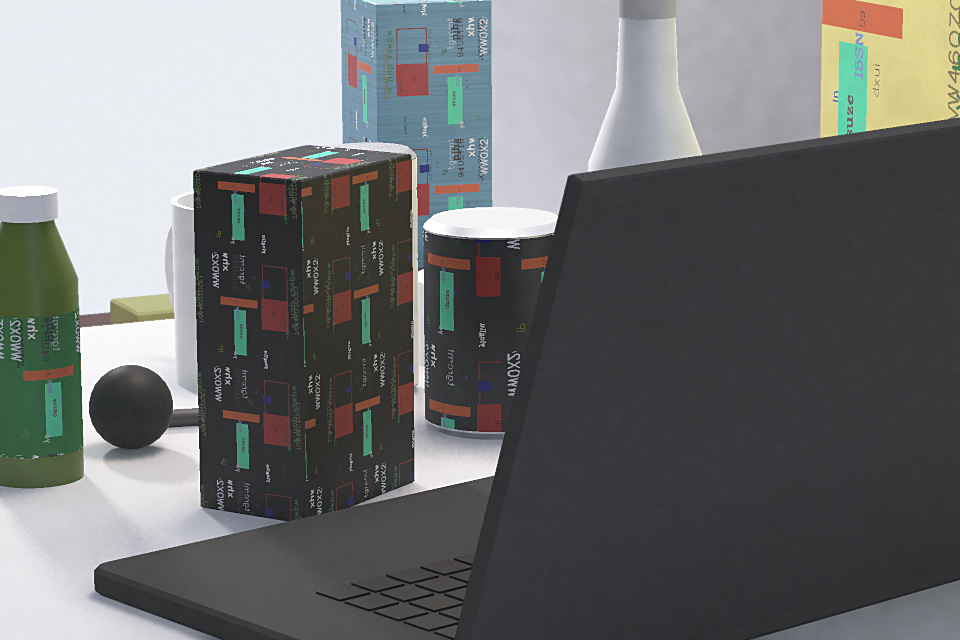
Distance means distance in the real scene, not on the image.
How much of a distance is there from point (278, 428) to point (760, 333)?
13.42 inches

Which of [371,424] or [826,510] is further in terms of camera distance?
[371,424]

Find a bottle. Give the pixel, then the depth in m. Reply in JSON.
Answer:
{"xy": [38, 345], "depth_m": 1.569}

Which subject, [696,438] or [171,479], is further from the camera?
[171,479]

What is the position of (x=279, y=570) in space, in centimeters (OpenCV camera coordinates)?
(-8.6, 10.7, 139.5)

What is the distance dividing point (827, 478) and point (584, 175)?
235 millimetres

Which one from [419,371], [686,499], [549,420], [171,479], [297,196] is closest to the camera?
[549,420]

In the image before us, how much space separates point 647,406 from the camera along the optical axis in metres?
1.216

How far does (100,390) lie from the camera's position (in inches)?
64.70

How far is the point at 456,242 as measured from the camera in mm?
1656

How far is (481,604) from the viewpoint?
3.962ft

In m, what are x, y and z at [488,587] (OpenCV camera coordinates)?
(0.003, 0.099, 1.205)

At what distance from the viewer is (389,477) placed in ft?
5.150

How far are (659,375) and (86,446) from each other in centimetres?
52.9

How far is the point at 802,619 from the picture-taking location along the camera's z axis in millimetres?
1351

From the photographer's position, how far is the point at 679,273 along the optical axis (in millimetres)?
1190

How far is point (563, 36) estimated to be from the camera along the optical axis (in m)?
7.127

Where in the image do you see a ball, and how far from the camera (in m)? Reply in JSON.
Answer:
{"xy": [131, 407], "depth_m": 1.636}

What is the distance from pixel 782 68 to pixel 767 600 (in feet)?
17.395
